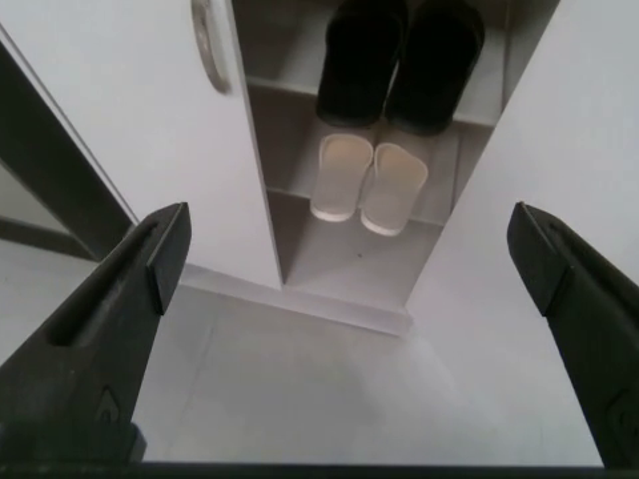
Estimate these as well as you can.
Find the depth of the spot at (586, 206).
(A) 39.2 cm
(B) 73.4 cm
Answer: A
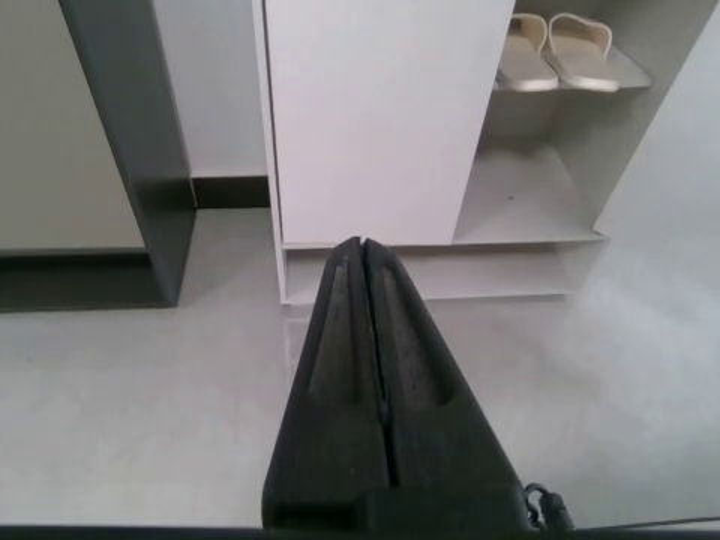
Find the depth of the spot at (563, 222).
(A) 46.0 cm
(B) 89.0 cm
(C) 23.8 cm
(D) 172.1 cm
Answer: B
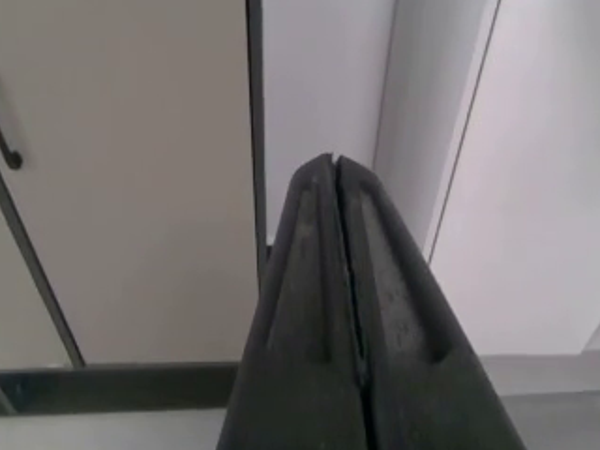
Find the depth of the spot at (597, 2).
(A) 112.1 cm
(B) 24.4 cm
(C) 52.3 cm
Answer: C
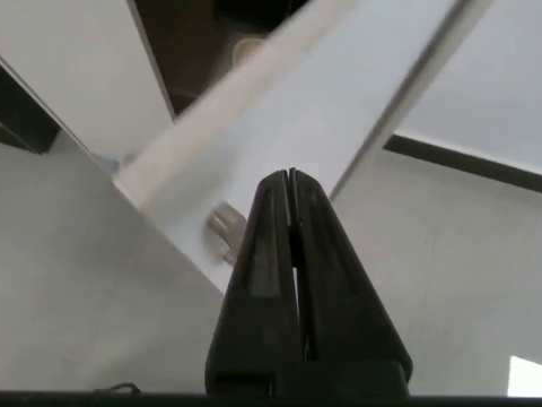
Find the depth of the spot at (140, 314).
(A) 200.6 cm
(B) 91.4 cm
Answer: B
